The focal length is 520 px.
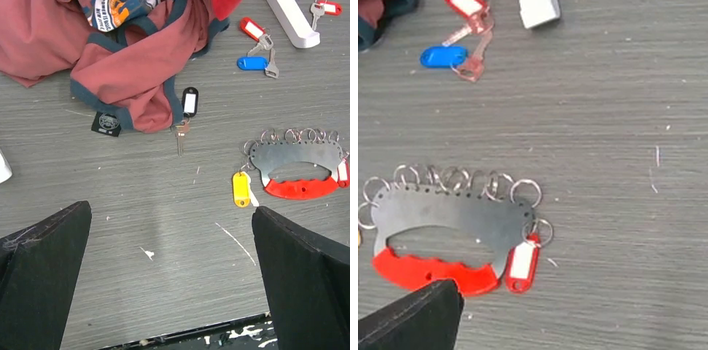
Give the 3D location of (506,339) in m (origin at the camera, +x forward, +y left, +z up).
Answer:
(0.385, 0.020, -0.122)

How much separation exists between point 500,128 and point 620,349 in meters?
0.21

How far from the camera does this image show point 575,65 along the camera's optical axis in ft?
1.49

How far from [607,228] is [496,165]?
11.2 centimetres

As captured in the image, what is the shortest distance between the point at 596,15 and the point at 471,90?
128 millimetres

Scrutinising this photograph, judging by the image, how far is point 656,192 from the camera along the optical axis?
1.260 ft

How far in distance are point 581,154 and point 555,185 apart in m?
0.03

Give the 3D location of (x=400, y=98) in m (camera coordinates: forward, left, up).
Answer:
(0.510, 0.119, 0.067)

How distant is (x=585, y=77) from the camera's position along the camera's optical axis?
0.45 metres

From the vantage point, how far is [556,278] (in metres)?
0.39

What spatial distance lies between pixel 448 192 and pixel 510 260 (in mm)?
85

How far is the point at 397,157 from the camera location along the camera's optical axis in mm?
487

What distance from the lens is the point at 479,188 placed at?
443 mm

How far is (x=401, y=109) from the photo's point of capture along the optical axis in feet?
1.66

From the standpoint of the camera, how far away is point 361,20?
1.692 ft

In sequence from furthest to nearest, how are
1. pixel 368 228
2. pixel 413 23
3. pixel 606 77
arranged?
pixel 413 23 > pixel 368 228 > pixel 606 77

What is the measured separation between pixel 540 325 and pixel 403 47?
303 millimetres

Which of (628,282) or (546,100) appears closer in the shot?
(628,282)

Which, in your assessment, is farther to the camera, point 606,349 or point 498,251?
point 498,251

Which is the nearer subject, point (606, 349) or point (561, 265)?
point (606, 349)

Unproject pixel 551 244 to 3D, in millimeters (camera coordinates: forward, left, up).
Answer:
(400, -15, -53)

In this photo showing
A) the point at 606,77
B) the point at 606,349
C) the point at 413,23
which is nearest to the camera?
the point at 606,349

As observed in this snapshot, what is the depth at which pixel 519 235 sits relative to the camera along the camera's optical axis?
16.19 inches
